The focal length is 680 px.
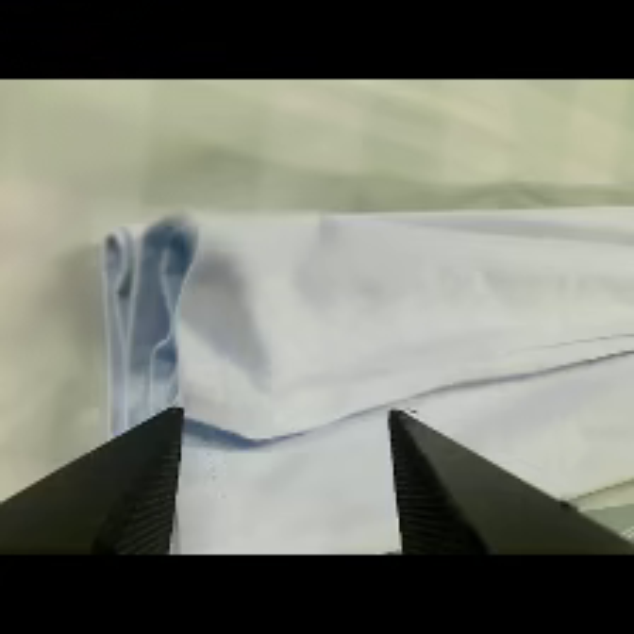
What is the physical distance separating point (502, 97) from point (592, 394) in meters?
0.159

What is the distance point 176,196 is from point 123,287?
3.2cm

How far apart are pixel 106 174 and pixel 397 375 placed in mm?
134

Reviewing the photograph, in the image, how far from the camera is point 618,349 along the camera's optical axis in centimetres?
34.9

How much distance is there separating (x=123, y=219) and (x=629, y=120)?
254 mm

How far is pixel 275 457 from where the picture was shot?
0.240m

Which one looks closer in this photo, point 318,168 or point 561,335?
point 318,168

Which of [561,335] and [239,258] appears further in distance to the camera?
[561,335]

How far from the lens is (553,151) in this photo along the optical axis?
0.977ft

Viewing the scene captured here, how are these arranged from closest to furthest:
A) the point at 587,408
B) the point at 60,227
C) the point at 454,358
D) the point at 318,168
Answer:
the point at 60,227 < the point at 318,168 < the point at 454,358 < the point at 587,408

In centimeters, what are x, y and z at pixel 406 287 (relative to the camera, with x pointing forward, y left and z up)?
(26.2, -4.3, 1.6)

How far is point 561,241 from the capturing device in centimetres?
31.0

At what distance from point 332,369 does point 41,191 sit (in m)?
0.117

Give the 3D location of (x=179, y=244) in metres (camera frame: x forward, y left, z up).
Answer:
(0.207, 0.035, 0.025)

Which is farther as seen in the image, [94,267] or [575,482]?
[575,482]

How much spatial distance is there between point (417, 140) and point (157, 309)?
119 millimetres

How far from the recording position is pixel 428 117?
25.5 cm

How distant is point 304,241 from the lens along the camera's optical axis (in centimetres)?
23.3

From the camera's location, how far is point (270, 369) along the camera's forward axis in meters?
0.233

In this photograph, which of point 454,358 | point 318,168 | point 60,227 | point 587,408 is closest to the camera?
point 60,227

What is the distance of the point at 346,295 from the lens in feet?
0.809

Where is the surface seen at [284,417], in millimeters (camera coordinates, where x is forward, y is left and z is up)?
(239, 4, -32)

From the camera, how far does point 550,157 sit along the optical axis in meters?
0.297
